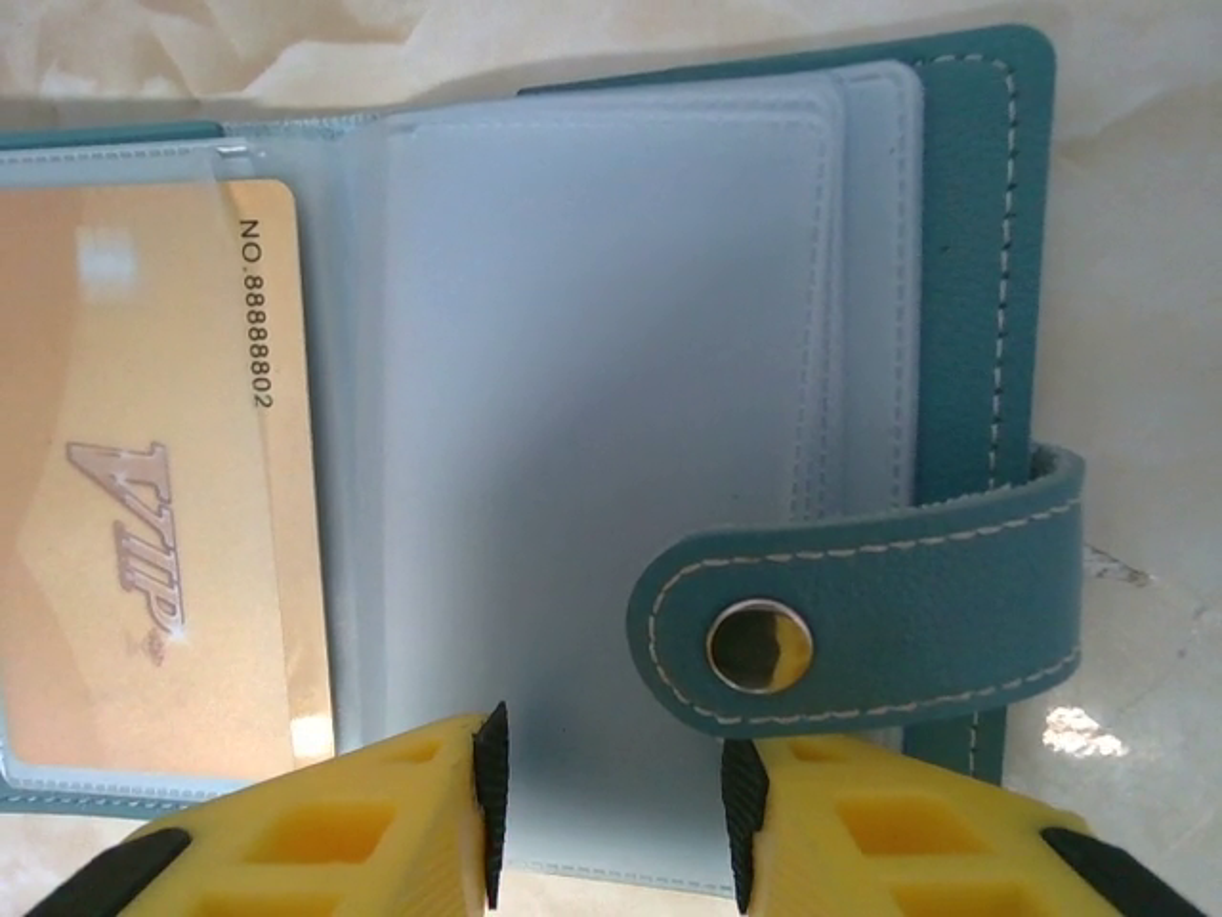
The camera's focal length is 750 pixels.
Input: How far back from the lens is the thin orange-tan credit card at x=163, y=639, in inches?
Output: approx. 4.3 inches
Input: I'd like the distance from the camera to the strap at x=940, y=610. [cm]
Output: approx. 6.8 centimetres
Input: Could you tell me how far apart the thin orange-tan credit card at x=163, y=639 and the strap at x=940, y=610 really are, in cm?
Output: approx. 10.6 centimetres
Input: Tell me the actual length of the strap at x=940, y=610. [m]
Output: approx. 0.042 metres
